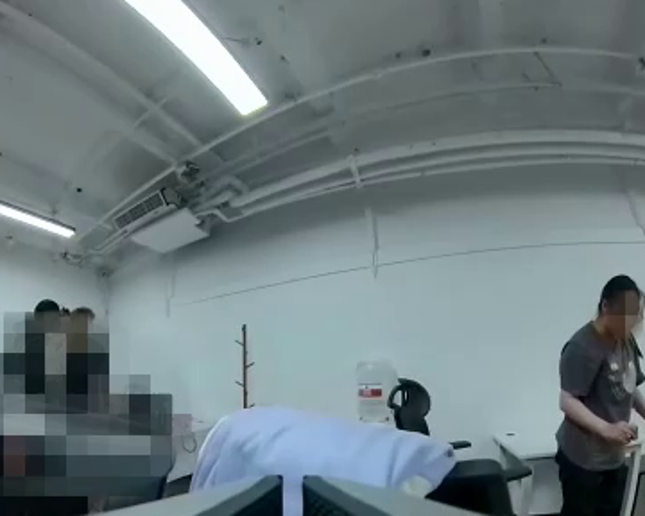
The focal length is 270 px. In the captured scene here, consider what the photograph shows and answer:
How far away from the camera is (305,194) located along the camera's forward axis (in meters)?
2.356

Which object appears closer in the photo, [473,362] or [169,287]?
[473,362]

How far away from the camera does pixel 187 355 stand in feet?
8.735

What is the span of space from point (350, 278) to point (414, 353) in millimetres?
829

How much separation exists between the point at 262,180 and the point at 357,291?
1514mm

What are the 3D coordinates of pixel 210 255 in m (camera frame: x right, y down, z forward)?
(-1.310, -0.073, 3.074)

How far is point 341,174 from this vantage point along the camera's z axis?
2.260 meters

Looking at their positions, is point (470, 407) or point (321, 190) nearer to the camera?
point (470, 407)

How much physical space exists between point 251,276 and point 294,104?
1.630 meters

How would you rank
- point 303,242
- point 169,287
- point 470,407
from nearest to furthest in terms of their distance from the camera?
point 470,407, point 303,242, point 169,287

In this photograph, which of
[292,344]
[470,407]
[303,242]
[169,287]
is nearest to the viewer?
[470,407]

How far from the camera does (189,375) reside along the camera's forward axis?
255.0 cm

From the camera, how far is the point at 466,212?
223.5 centimetres

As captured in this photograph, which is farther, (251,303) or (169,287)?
(169,287)

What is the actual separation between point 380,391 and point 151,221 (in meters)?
2.816

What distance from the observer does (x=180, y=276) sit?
315.8cm

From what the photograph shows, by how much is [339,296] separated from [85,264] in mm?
3993

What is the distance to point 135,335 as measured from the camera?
119.64 inches

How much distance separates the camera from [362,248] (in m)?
2.428

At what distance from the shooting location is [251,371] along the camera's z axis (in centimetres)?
231.0

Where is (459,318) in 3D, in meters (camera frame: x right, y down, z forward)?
(1.046, 0.408, 1.926)

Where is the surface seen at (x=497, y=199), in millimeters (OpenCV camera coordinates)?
(1463, -553, 2188)

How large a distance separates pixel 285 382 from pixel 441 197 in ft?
6.961
